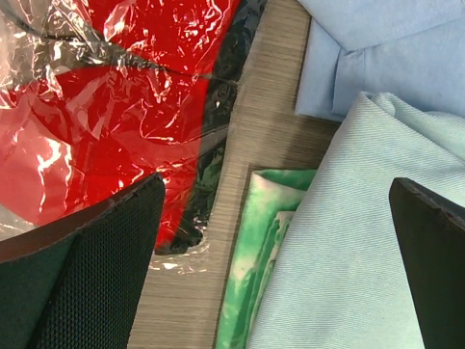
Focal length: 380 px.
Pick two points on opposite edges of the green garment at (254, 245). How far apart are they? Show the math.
Physical size ≈ 14.5 cm
Opposite edges: (215, 345), (284, 171)
Apparent size = √((284 - 215)² + (345 - 171)²) = 187 px
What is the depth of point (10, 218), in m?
0.220
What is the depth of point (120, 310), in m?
0.106
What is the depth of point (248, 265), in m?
0.272
